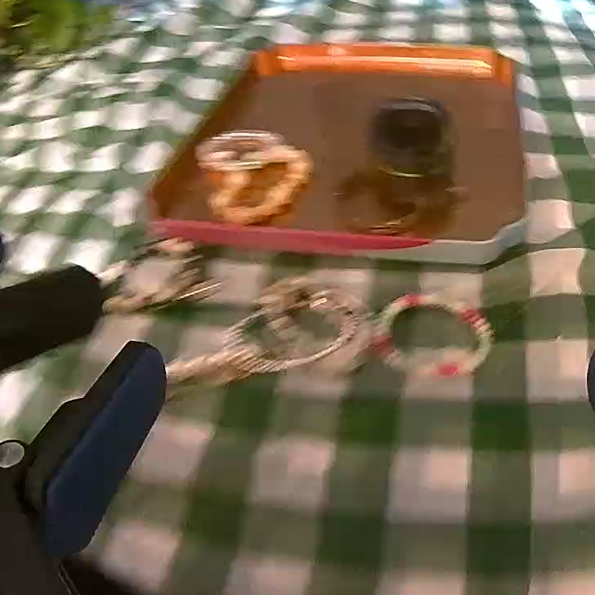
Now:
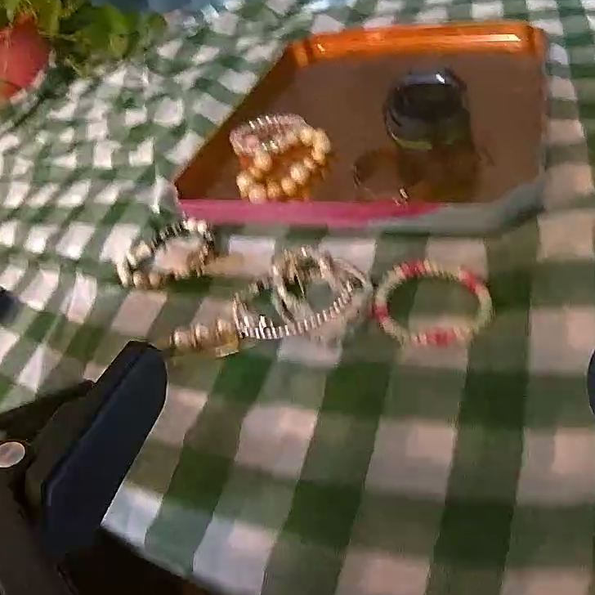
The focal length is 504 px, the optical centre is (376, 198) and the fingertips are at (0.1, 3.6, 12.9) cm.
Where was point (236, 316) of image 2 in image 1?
[228, 345]
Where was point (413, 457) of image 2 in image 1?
[431, 483]
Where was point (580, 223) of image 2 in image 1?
[565, 259]
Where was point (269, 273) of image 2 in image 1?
[259, 301]
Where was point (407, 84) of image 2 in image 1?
[390, 109]
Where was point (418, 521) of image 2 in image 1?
[443, 545]
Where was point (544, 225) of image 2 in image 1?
[534, 261]
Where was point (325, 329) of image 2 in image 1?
[327, 361]
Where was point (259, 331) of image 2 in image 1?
[256, 362]
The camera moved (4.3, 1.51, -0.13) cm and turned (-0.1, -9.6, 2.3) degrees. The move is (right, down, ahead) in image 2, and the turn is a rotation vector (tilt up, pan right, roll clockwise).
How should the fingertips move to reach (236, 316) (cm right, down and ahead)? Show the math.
In image 1: (228, 345)
Lens distortion: noticeable, but triangulation still works here
With the camera's turn undone = (228, 345) rotated by (0.1, 9.6, -2.3) degrees = (322, 343)
Disparity in x = 322 - 236 = 86 px
Pixels from centre = 322 - 376 = -54 px
Depth = (focal length * move right - pixels from centre * move ahead) / disparity = (504 * 4.3 - (-54) * (-0.13)) / 86 = (2167.2 - 7.02) / 86 = 2160.18 / 86 = 25.1 cm
Right of the camera ≈ -7.3 cm
Down from the camera ≈ 6.2 cm
From the fingertips = (right, down, depth) - fingertips = (-7.3, 6.2, 25.1) - (0.1, 3.6, 12.9) = (-7.4, 2.6, 12.2) cm
Is that point where the fingertips would close? no
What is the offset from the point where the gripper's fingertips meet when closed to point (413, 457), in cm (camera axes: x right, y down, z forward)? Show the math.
In image 1: (431, 483)
Lens distortion: noticeable, but triangulation still works here
With the camera's turn undone = (431, 483) rotated by (0.1, 9.6, -2.3) degrees = (531, 488)
Disparity in x = 531 - 413 = 118 px
Pixels from centre = 531 - 376 = 155 px
Depth = (focal length * move right - pixels from centre * move ahead) / disparity = (504 * 4.3 - 155 * (-0.13)) / 118 = (2167.2 - (-20.15)) / 118 = 2187.35 / 118 = 18.5 cm
Right of the camera ≈ 1.5 cm
Down from the camera ≈ 10.5 cm
From the fingertips = (right, down, depth) - fingertips = (1.5, 10.5, 18.5) - (0.1, 3.6, 12.9) = (1.4, 6.9, 5.6) cm
Is that point where the fingertips would close? no
